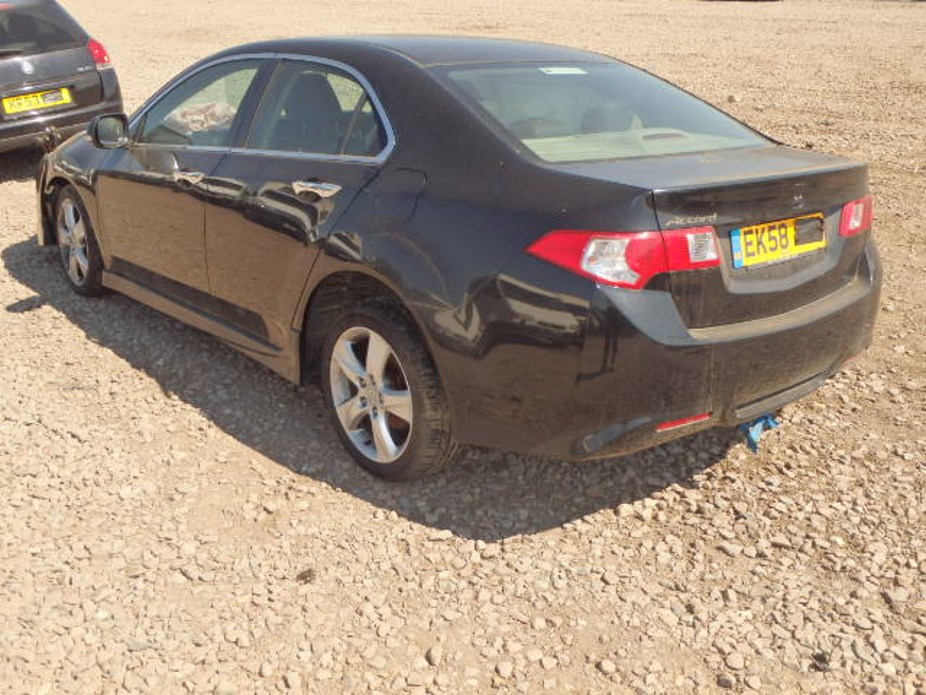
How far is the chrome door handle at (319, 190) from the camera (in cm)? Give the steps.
Endpoints: (291, 185), (339, 192)
Actual size ≈ 16.1 cm
Size in pixels = √((339 - 291)² + (192 - 185)²) = 49 px
Focal length ≈ 960 px
Depth = focal length · actual size / size in pixels = 960 · 16.1 / 49 = 315.4 cm
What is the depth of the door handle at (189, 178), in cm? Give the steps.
Endpoints: (173, 177), (205, 177)
Actual size ≈ 12.9 cm
Size in pixels = 205 - 173 = 32 px
Depth = focal length · actual size / size in pixels = 960 · 12.9 / 32 = 387.0 cm
